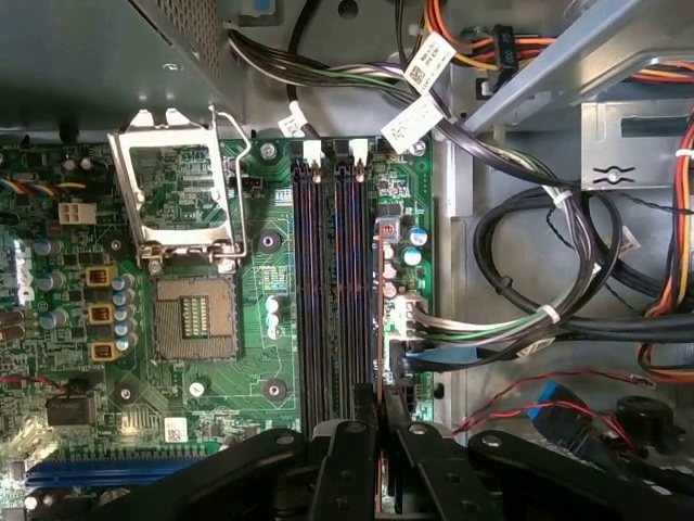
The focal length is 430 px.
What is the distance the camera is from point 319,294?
20.9cm

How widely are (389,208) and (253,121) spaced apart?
0.270 ft

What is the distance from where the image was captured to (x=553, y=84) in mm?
132

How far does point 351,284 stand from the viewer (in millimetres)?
208

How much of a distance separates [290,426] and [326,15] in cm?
20.8

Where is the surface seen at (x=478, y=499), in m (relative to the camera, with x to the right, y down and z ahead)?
(0.024, 0.044, 0.079)

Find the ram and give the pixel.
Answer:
[380, 326]

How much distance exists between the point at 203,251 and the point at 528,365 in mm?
179

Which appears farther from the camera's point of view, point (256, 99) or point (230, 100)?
point (256, 99)

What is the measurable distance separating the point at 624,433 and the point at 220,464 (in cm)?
19.5

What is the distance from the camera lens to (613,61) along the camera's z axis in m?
0.125

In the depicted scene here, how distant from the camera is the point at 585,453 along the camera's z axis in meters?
0.174

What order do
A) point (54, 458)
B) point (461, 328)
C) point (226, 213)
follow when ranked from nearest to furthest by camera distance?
point (461, 328) < point (226, 213) < point (54, 458)

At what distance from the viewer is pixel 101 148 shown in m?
0.206

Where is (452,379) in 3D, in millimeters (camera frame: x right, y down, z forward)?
(57, 61, 231)

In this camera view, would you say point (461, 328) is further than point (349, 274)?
No

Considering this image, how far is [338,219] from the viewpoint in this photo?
0.206 m

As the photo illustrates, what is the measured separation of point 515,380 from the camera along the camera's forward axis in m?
0.230
